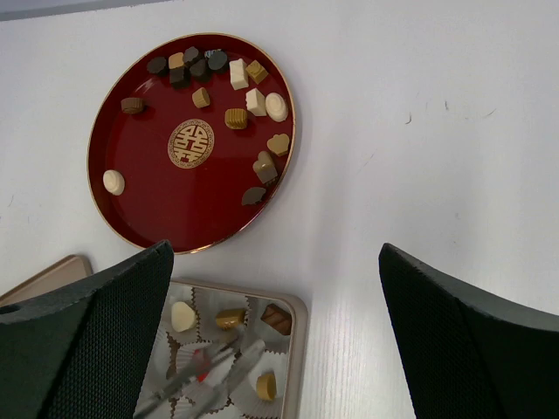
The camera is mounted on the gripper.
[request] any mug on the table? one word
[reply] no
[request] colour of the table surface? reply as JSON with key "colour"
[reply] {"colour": "white"}
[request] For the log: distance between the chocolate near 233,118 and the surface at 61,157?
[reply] 11.9 in
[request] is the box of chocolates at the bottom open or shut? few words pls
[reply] open
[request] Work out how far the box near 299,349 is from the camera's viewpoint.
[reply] 13.9 in
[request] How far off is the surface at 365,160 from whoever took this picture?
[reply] 15.5 in
